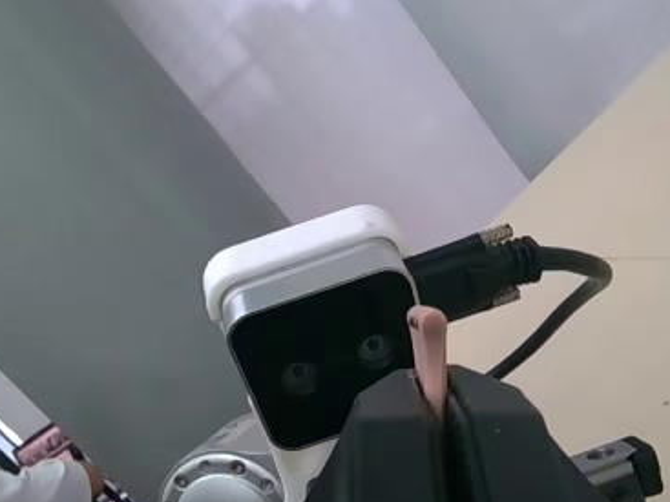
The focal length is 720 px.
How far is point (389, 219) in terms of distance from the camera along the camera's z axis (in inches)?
6.72

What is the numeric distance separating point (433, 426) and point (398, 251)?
0.092 metres

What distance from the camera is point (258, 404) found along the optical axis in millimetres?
162

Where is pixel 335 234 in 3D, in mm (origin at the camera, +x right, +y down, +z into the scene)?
(0, -4, 164)

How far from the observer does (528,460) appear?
0.069 meters

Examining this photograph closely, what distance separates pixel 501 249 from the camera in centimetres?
19.1

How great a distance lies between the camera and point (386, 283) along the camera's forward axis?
0.513 ft

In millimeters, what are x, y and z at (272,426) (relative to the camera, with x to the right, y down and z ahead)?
(-14, 41, 164)

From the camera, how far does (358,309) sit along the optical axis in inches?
6.20

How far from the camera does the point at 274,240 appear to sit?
17.1 cm

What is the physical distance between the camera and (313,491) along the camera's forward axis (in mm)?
70

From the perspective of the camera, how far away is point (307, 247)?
16.3 cm

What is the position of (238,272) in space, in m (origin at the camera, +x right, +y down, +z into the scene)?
(-0.021, 0.005, 0.161)
